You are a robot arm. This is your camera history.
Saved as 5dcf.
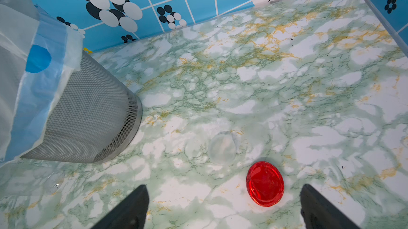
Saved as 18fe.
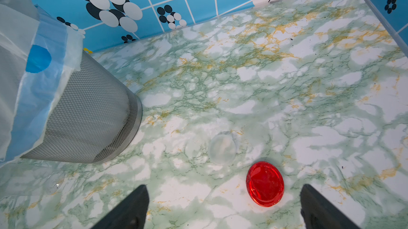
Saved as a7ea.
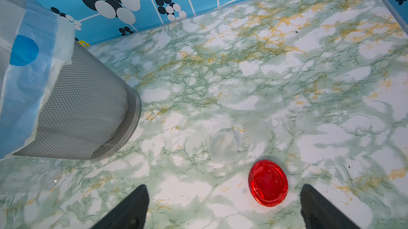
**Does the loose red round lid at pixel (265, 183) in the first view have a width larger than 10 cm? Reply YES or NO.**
NO

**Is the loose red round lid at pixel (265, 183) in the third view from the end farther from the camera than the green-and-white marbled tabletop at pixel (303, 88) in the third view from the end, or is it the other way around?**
The green-and-white marbled tabletop is more distant.

